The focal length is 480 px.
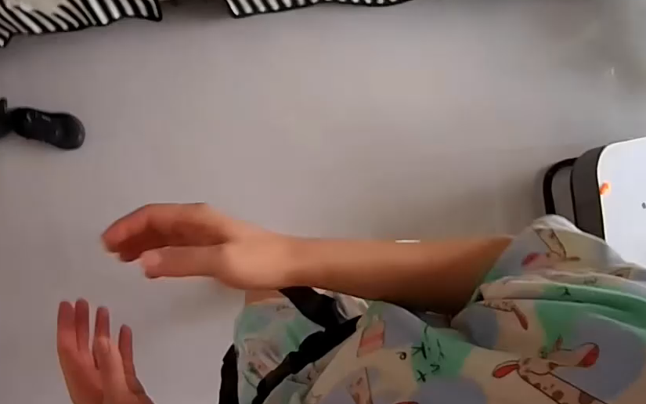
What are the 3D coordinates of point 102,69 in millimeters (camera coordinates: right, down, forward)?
(-734, -436, 1446)

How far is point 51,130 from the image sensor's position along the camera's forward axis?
4.537 feet

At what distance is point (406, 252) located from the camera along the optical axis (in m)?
0.382

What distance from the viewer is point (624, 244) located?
45.56 inches

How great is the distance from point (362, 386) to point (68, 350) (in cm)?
26.0

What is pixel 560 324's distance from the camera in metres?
0.226

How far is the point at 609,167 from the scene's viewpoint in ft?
3.586

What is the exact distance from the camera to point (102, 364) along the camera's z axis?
35.6 centimetres

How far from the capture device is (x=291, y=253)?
1.181 feet

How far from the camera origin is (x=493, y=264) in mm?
392

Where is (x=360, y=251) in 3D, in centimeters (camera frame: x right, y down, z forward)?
(3.0, 3.8, 37.6)

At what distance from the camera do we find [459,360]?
26.7cm

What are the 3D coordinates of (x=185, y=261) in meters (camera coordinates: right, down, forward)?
(-0.093, 0.042, 0.320)
